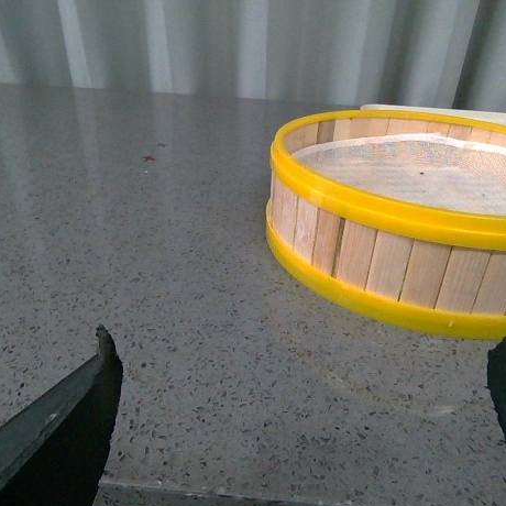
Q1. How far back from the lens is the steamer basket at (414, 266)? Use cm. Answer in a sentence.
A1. From the lens, the steamer basket at (414, 266) is about 21 cm away.

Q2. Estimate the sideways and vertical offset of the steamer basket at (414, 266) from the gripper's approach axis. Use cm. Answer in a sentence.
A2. Aligning the claw with the steamer basket at (414, 266) in the tool frame takes 7 cm right and 4 cm down.

